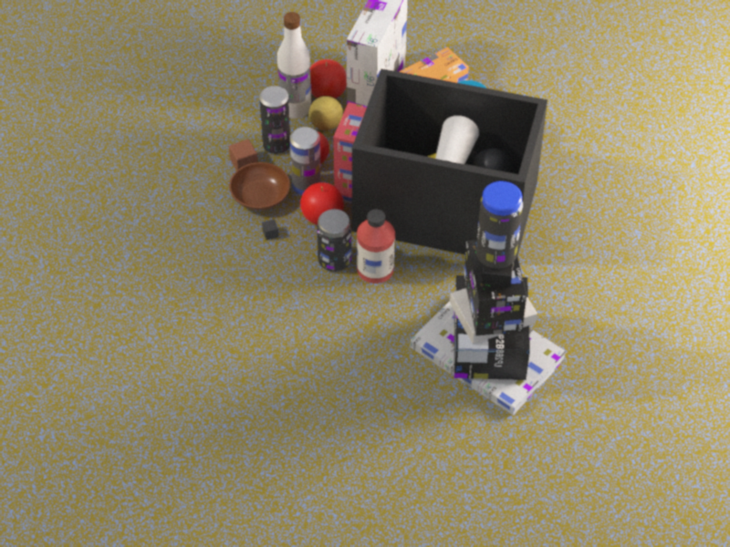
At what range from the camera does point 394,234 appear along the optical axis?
2.945 m

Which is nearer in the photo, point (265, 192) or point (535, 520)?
point (535, 520)

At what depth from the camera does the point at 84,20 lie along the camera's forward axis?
331.5 centimetres

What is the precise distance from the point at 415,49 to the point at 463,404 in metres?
0.848

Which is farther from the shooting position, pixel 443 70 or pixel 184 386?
pixel 443 70

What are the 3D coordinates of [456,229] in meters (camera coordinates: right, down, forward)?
(0.161, -0.078, 2.890)

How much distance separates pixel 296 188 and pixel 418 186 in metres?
0.285

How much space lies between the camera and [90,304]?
112.82 inches

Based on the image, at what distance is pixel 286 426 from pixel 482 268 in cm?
41.6

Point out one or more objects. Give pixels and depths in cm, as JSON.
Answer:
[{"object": "can", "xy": [305, 159], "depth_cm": 294.0}, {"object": "bowl", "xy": [259, 186], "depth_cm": 303.2}]

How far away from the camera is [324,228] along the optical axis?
2832 millimetres

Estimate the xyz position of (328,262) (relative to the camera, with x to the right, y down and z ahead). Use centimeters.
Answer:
(-6.3, -2.0, 288.7)

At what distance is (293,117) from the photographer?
314.4cm

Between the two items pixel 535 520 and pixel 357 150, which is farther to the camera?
pixel 357 150

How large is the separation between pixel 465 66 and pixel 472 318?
0.647 metres

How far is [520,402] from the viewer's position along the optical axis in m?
2.727

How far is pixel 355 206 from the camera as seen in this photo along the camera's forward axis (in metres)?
2.914

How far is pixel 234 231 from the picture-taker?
297.0 centimetres
